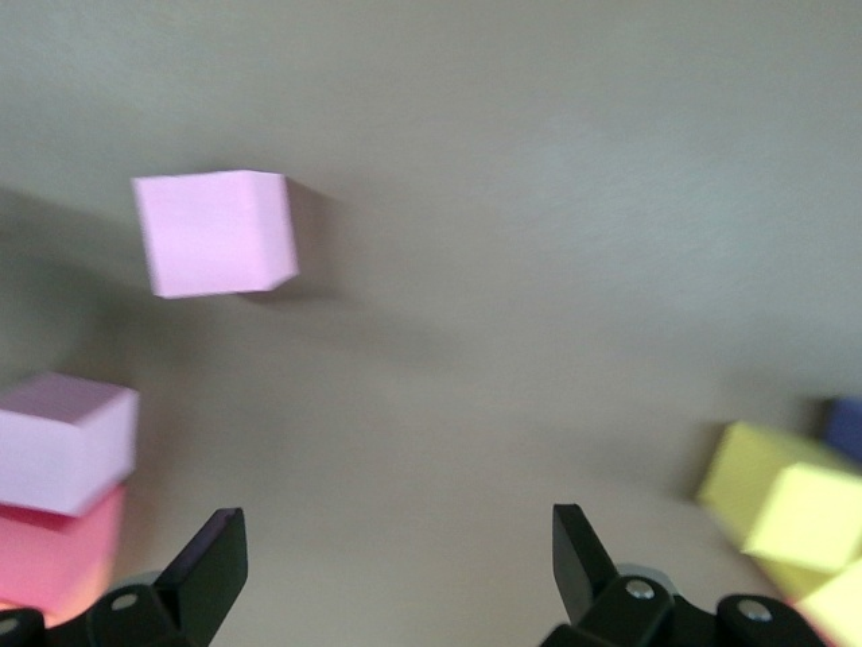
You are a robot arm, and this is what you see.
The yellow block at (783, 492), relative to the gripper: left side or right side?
Right.

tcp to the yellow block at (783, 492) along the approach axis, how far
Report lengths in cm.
13.2 cm.

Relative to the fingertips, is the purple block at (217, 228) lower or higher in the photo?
Higher.

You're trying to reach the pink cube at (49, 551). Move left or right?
Left.

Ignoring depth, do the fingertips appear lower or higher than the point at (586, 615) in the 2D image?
Higher.

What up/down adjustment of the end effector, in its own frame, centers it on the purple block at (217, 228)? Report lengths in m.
0.097 m up.

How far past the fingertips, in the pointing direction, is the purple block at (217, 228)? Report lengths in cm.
12.3 cm.

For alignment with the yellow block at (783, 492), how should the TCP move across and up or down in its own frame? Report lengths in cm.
21.7 cm right / 5.4 cm down.

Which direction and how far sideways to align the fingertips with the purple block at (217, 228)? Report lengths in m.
0.102 m left.

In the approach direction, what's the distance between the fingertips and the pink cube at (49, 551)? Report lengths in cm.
14.8 cm.

